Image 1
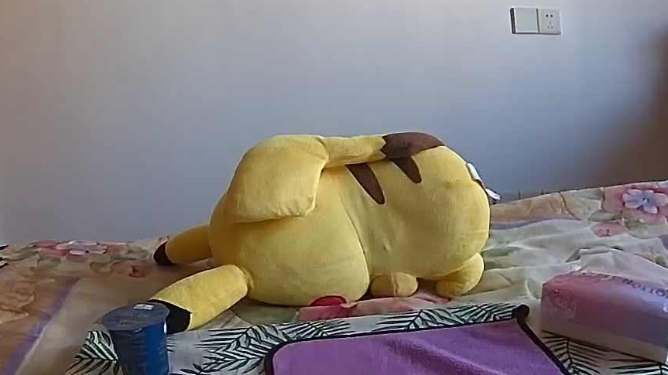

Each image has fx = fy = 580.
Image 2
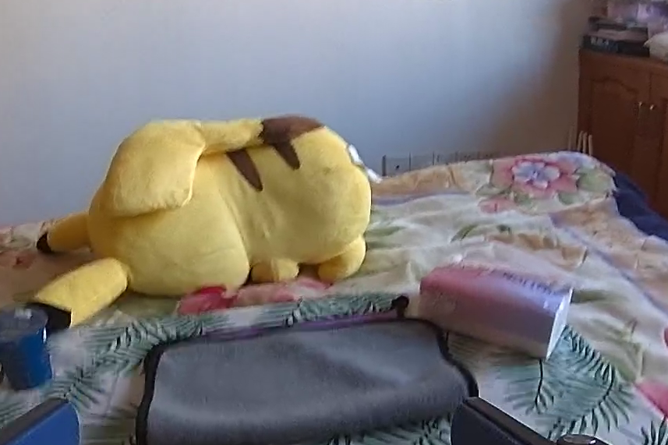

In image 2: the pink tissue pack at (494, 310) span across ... 7 cm.
